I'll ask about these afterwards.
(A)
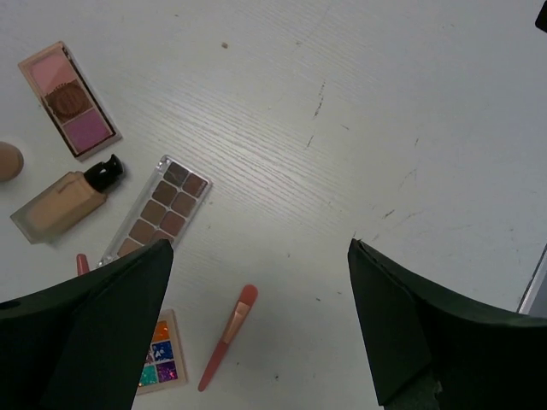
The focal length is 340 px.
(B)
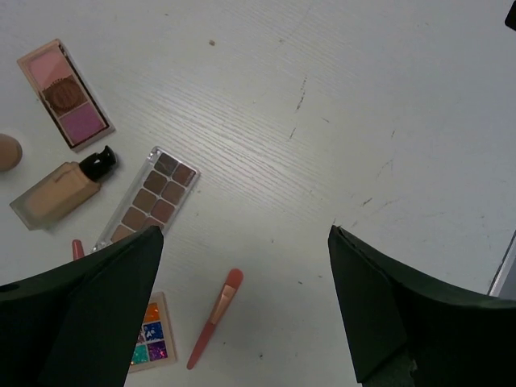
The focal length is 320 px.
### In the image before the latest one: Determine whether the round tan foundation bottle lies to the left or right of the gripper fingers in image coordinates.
left

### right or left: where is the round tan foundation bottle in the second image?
left

